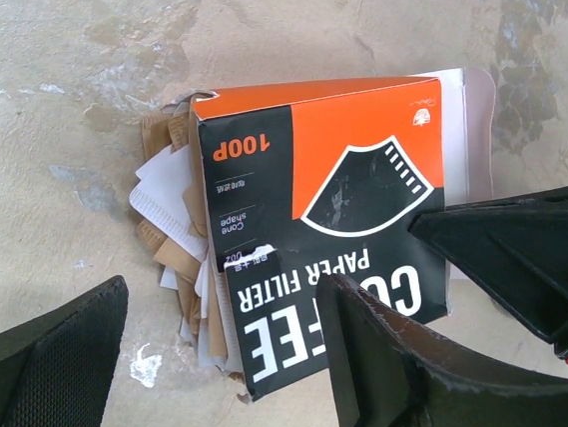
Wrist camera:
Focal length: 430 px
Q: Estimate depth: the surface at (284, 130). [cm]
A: 17.5 centimetres
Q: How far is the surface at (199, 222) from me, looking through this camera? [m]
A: 0.184 metres
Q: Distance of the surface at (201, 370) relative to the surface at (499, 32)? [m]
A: 0.313 metres
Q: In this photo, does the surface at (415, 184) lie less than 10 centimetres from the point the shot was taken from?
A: no
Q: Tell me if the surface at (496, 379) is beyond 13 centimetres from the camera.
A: no
